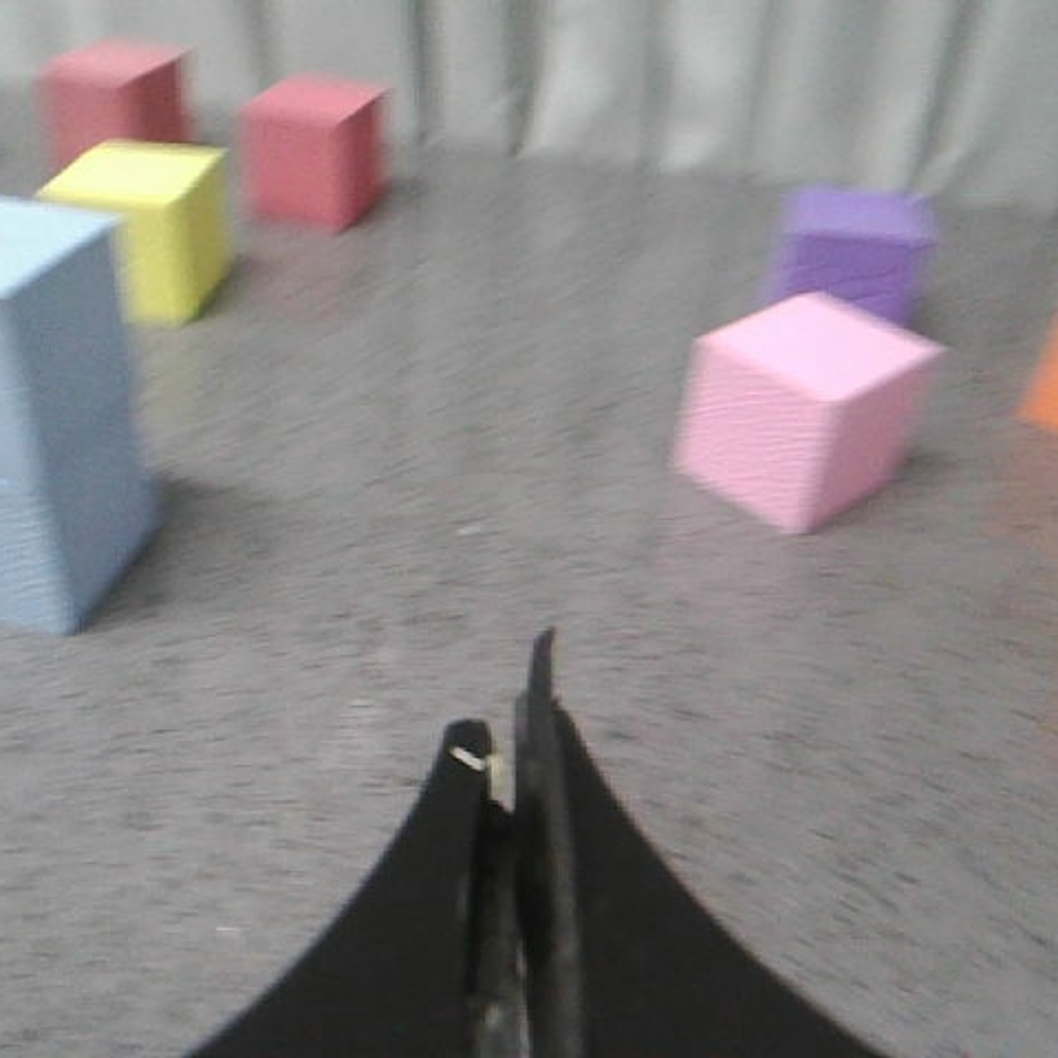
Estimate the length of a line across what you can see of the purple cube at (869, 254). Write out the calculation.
Real size ≈ 6.5 cm
Edges: (780, 240), (926, 263)
Size in pixels = √((926 - 780)² + (263 - 240)²) = 148 px
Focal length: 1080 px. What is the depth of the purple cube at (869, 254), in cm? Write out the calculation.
Depth = focal length × real size / size in pixels = 1080 × 6.5 / 148 = 47.4 cm
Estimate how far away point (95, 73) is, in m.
0.64
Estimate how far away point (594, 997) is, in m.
0.07
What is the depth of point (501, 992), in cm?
8.9
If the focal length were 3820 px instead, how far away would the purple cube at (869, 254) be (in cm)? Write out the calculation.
Depth = focal length × real size / size in pixels = 3820 × 6.5 / 148 = 167.8 cm
